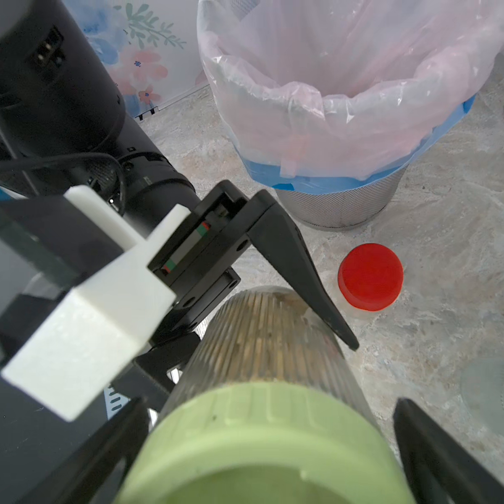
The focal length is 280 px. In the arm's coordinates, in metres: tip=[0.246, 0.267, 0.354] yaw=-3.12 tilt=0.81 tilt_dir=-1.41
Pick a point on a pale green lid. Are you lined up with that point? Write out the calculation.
Pale green lid: at (260, 442)
Going straight down, the gripper lands at: (276, 413)
Error right in the picture ≈ 0.002 m
Error up in the picture ≈ 0.000 m
Picture right, in the arm's axes = (cos(yaw), sin(yaw)) = (cos(-3.12), sin(-3.12)) = (-1.000, -0.022)
Picture up, in the arm's axes = (-sin(yaw), cos(yaw)) = (0.022, -1.000)
Move = error right × picture right + error up × picture up = 0.002 × (-1.000, -0.022) + 0.000 × (0.022, -1.000) = (-0.002, 0.000) m
Target = tip + move = (0.246, 0.267) + (-0.002, 0.000) = (0.244, 0.267) m
Length of the move = √((-0.002)² + 0.000²) = 0.002 m
Lined up (within 0.02 m)? 0.002 < 0.02, so yes
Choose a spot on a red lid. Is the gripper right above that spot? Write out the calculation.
Red lid: at (369, 274)
Going straight down, the gripper lands at: (276, 413)
Error right in the picture ≈ 0.074 m
Error up in the picture ≈ 0.100 m
Picture right, in the arm's axes = (cos(yaw), sin(yaw)) = (cos(-3.12), sin(-3.12)) = (-1.000, -0.022)
Picture up, in the arm's axes = (-sin(yaw), cos(yaw)) = (0.022, -1.000)
Move = error right × picture right + error up × picture up = 0.074 × (-1.000, -0.022) + 0.100 × (0.022, -1.000) = (-0.072, -0.102) m
Target = tip + move = (0.246, 0.267) + (-0.072, -0.102) = (0.174, 0.165) m
Length of the move = √((-0.072)² + (-0.102)²) = 0.125 m
Lined up (within 0.02 m)? 0.125 ≥ 0.02, so no
